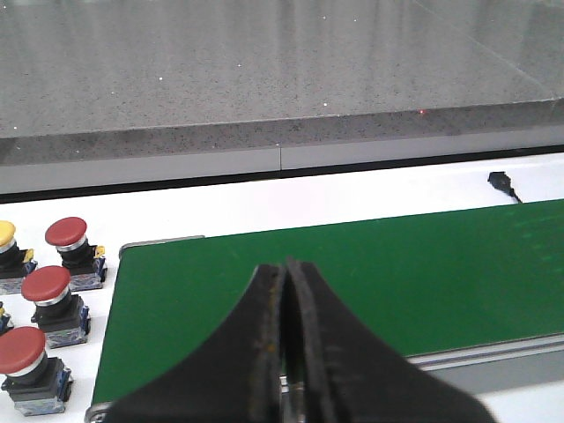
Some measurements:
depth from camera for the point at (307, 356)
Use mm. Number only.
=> 75
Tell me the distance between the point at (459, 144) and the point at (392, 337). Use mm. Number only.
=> 388
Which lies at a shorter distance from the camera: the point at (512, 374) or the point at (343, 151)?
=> point at (512, 374)
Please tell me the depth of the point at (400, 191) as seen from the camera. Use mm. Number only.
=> 584
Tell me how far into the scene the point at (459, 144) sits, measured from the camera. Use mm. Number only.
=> 627
